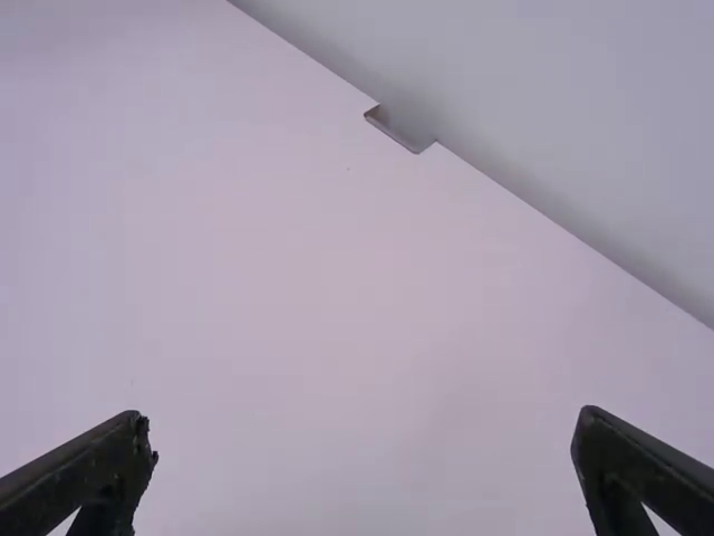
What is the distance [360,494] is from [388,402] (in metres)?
0.051

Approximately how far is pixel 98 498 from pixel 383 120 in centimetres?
40.4

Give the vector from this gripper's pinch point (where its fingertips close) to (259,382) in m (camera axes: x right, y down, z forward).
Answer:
(-0.056, 0.026, 0.150)

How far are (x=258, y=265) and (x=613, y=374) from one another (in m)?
0.248

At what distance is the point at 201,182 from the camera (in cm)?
31.8

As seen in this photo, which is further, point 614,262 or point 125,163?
point 614,262

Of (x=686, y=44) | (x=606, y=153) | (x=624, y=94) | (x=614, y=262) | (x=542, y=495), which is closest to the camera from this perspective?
(x=542, y=495)

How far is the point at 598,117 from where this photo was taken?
0.318m

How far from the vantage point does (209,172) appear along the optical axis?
1.066 ft

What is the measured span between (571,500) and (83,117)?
42.0cm

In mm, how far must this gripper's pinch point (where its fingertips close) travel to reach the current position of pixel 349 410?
157

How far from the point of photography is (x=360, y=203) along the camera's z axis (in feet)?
1.102

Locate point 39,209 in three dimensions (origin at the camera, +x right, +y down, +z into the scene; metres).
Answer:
(-0.206, -0.041, 0.279)

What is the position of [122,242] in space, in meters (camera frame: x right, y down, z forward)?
(-0.151, -0.019, 0.277)

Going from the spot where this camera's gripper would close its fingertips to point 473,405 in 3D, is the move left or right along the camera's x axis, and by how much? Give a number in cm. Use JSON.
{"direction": "right", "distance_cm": 6.8}

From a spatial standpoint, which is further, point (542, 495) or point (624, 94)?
point (624, 94)

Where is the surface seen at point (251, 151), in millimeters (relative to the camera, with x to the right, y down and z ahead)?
(-84, -96, 346)

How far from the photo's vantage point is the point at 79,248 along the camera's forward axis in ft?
0.885

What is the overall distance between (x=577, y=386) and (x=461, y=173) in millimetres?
195

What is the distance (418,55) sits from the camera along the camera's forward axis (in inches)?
15.03

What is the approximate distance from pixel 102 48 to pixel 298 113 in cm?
18.3

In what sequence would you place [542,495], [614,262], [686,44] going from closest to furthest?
[542,495], [686,44], [614,262]

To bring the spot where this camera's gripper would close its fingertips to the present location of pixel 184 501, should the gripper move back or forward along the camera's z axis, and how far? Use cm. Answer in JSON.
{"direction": "forward", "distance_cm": 11.1}

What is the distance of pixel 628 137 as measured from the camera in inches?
12.30

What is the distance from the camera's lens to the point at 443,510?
22.5 centimetres

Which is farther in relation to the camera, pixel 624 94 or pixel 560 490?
pixel 624 94

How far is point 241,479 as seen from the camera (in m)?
0.216
